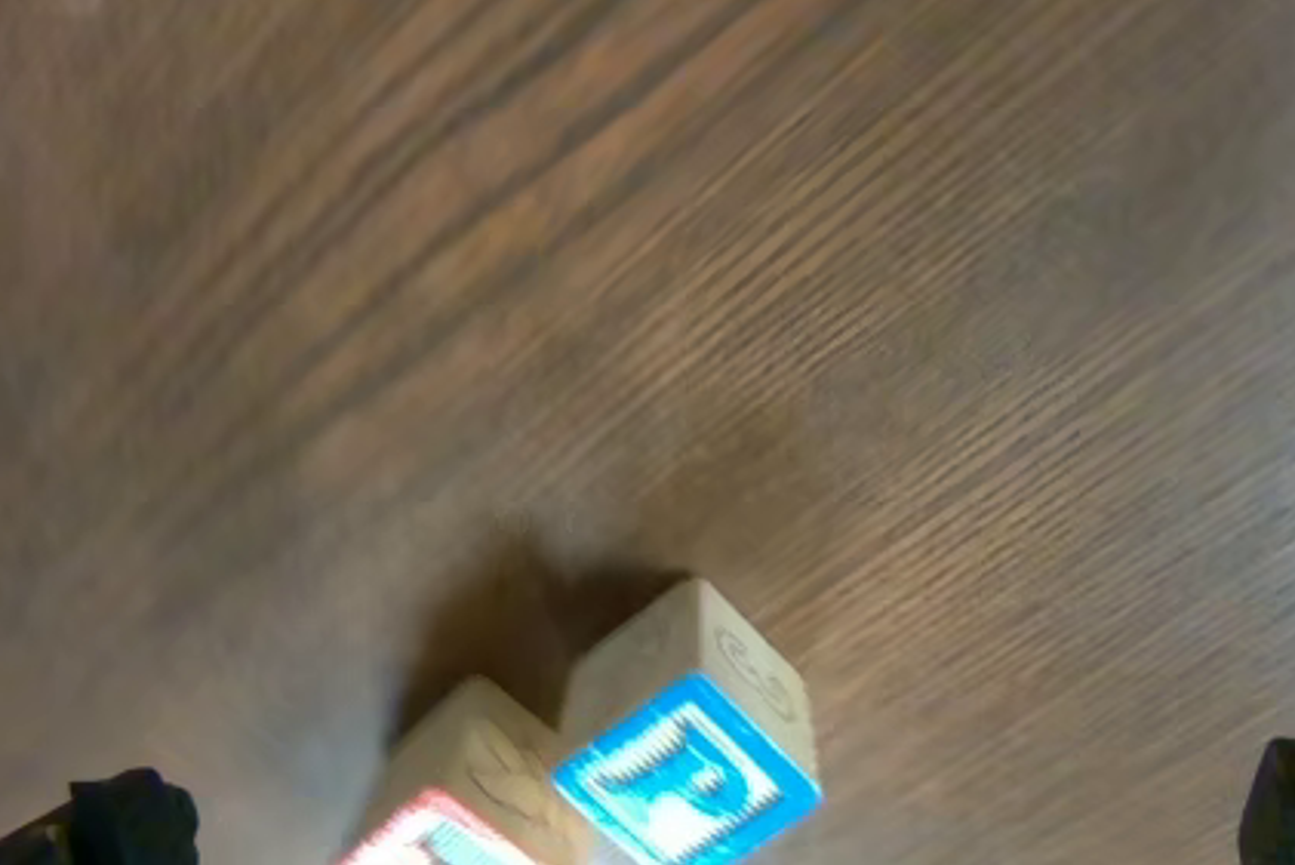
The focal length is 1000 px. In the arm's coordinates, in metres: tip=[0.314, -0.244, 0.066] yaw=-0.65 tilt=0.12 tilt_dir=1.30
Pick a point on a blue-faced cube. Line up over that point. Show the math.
Blue-faced cube: pixel (690, 777)
Spot straight below the gripper: (703, 522)
Offset right in the image ~ 0.000 m
Offset up in the image ~ -0.028 m
Image right, in the arm's axes = (cos(yaw), sin(yaw)) = (cos(-0.65), sin(-0.65)) = (0.796, -0.605)
Image up, in the arm's axes = (-sin(yaw), cos(yaw)) = (0.605, 0.796)
Move = offset right * image right + offset up * image up = 0.000 * (0.796, -0.605) + (-0.028) * (0.605, 0.796) = (-0.017, -0.022) m
Target = tip + move = (0.314, -0.244) + (-0.017, -0.022) = (0.297, -0.266) m
Length of the move = sqrt((-0.017)**2 + (-0.022)**2) = 0.028 m
Lined up before moving (within 0.02 m)? 0.028 >= 0.02, so no
